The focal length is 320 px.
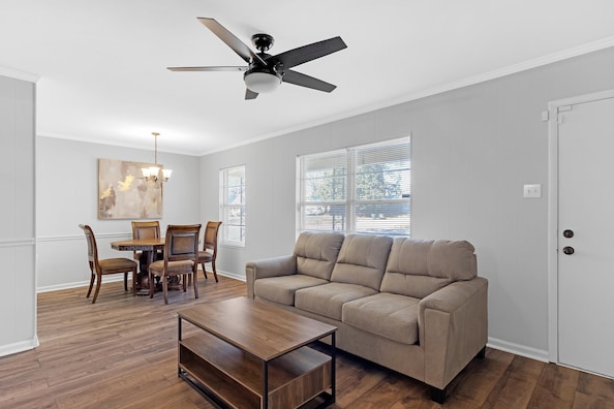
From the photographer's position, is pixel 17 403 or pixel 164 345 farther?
pixel 164 345

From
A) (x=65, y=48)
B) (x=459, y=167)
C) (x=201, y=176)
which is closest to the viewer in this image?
(x=65, y=48)

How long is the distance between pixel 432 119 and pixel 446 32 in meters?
1.09

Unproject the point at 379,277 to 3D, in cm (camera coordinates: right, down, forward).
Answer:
(69, 69, 298)

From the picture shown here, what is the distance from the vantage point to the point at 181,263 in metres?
4.54

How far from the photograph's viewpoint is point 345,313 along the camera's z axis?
244 centimetres

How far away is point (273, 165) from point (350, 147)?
4.94 ft

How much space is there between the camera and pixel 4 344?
2.75m

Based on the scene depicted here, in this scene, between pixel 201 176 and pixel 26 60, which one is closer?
pixel 26 60

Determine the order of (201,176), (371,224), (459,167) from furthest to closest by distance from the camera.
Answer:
(201,176) > (371,224) > (459,167)

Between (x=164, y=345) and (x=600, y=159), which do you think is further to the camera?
(x=164, y=345)

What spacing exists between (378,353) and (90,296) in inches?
168

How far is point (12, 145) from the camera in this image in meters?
2.84

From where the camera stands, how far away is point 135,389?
2.16 meters

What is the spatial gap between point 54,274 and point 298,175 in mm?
4058

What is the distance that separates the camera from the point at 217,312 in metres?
2.36

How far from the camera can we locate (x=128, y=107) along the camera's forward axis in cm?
387

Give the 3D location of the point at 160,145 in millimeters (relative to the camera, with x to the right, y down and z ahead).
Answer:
(-2675, -1086, 5955)

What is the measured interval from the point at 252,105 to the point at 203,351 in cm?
271

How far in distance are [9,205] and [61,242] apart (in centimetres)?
269

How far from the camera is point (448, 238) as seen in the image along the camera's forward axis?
308 centimetres

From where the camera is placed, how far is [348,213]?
13.2ft

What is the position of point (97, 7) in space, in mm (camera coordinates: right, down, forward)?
(-1272, -1197, 2005)
